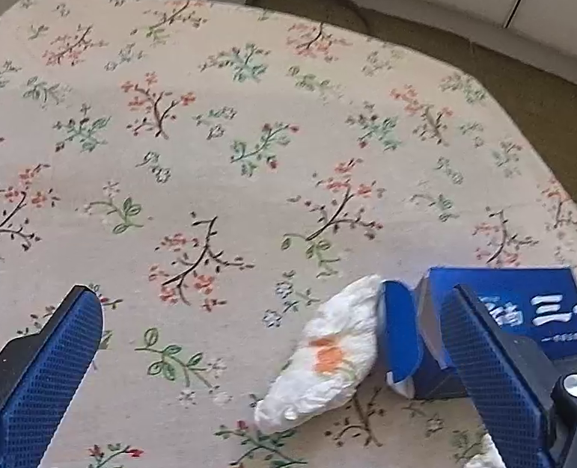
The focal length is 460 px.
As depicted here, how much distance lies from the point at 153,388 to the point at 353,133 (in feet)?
0.676

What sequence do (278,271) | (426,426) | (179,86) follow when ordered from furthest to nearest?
(179,86)
(278,271)
(426,426)

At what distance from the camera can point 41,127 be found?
10.63 inches

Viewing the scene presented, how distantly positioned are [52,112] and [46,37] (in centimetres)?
10.1

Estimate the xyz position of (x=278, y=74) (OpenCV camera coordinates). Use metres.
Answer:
(-0.007, -0.116, 0.324)

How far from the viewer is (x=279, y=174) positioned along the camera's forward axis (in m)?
0.280

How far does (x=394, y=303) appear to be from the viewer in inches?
8.60

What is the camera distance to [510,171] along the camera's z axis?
0.327m

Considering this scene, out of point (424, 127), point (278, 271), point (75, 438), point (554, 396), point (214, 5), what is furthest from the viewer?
point (214, 5)

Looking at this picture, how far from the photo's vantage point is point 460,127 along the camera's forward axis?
33.6cm

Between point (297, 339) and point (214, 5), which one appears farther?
point (214, 5)

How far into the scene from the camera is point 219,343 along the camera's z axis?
0.748ft

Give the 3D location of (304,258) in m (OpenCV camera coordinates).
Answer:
(0.009, 0.014, 0.260)

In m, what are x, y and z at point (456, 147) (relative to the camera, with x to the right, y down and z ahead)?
(0.126, -0.062, 0.325)

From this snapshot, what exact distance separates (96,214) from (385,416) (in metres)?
0.193

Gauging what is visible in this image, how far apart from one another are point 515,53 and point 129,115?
90.1 centimetres

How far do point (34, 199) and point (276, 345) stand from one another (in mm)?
164

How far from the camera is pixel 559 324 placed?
0.217m

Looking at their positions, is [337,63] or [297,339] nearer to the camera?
[297,339]

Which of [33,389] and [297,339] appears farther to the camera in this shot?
[297,339]

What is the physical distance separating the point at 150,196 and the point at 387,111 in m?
0.180

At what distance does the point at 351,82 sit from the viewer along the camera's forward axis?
1.101 ft

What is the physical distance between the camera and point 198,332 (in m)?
0.229
